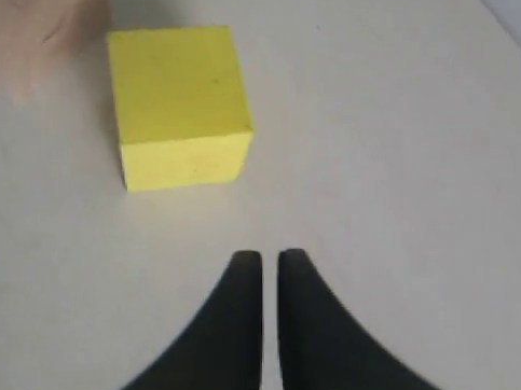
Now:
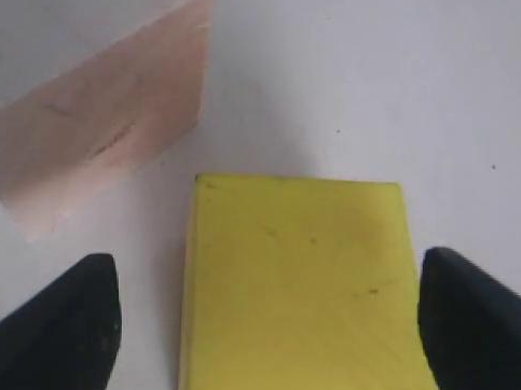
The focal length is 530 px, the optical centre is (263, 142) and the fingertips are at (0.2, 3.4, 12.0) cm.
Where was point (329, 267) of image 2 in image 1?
[188, 70]
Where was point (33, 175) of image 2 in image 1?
[9, 49]
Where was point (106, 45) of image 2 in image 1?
out of view
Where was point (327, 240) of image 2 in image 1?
[185, 58]
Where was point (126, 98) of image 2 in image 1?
out of view
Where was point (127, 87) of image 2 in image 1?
out of view
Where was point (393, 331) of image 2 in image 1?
[225, 97]
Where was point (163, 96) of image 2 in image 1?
out of view
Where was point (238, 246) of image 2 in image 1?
[134, 62]
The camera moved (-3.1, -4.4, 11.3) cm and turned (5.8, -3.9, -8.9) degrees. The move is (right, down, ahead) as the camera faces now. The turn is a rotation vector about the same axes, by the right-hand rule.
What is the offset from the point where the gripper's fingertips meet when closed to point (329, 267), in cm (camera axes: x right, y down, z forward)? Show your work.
Match in image 1: (188, 70)
Lens distortion: small
Corrected for the turn = (188, 70) rotated by (-5.8, 3.9, 8.9) degrees = (233, 116)
Shift in y = 116 - 267 = -151 px
Pixels from centre = 116 - 142 = -26 px
Depth = (focal length * move down - pixels from centre * move ahead) / shift = (530 * (-4.4) - (-26) * 11.3) / (-151) = (-2332 - (-293.8)) / (-151) = -2038.2 / (-151) = 13.5 cm
Right of the camera = (x - centre x) * depth / focal length = (329 - 263) * 13.5 / 530 = 1.7 cm
Down from the camera = (y - centre y) * depth / focal length = (267 - 142) * 13.5 / 530 = 3.2 cm
Offset = (right, down, depth) - fingertips = (1.7, 3.2, 13.5) - (0.2, 3.4, 12.0) = (1.5, -0.2, 1.5) cm
Is that point where the fingertips would close? maybe
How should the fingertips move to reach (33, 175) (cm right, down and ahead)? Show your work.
Match in image 1: (9, 49)
Lens distortion: small
Corrected for the turn = (9, 49) rotated by (-5.8, 3.9, 8.9) degrees = (68, 72)
Shift in y = 72 - 175 = -103 px
Pixels from centre = 72 - 142 = -70 px
Depth = (focal length * move down - pixels from centre * move ahead) / shift = (530 * (-4.4) - (-70) * 11.3) / (-103) = (-2332 - (-791)) / (-103) = -1541 / (-103) = 15.0 cm
Right of the camera = (x - centre x) * depth / focal length = (33 - 263) * 15.0 / 530 = -6.5 cm
Down from the camera = (y - centre y) * depth / focal length = (175 - 142) * 15.0 / 530 = 0.9 cm
Offset = (right, down, depth) - fingertips = (-6.5, 0.9, 15.0) - (0.2, 3.4, 12.0) = (-6.7, -2.5, 3.0) cm
Is that point where the fingertips would close? no
